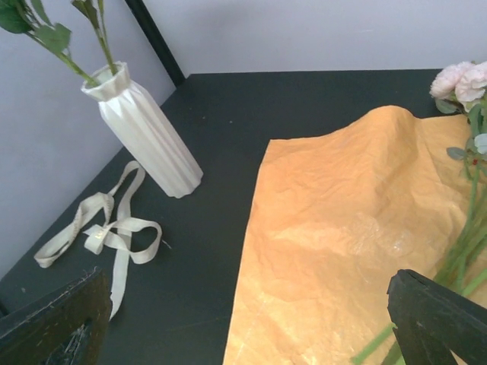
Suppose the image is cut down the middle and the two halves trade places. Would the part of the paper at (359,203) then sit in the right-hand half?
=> no
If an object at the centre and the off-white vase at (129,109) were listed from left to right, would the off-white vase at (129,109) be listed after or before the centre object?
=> before
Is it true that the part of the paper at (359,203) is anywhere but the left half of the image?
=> yes
